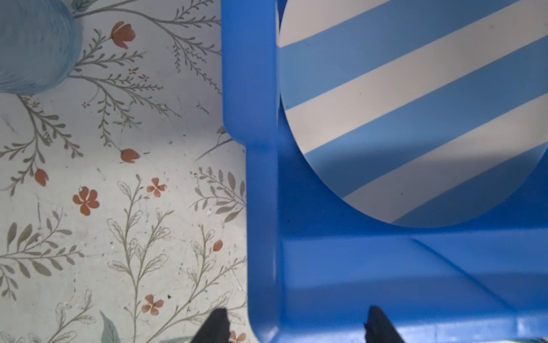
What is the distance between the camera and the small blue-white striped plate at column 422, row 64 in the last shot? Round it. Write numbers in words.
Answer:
Nineteen centimetres
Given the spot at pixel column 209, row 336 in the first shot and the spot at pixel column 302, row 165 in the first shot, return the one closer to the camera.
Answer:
The spot at pixel column 209, row 336 in the first shot
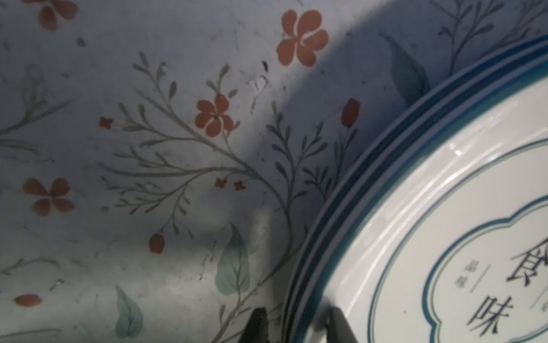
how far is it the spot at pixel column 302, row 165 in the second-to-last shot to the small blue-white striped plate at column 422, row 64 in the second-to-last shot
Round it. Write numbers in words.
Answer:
Ten centimetres
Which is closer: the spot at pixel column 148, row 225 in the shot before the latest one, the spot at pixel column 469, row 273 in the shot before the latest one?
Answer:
The spot at pixel column 469, row 273 in the shot before the latest one
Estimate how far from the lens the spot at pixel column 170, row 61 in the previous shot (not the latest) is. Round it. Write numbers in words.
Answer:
Twenty centimetres
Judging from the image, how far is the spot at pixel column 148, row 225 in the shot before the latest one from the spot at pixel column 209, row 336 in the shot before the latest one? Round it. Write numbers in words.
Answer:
Fourteen centimetres
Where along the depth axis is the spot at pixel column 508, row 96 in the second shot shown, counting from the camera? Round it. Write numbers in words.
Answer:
Seven centimetres
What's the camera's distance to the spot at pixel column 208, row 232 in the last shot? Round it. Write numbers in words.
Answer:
Eleven centimetres
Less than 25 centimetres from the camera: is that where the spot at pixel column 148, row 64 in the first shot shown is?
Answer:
Yes
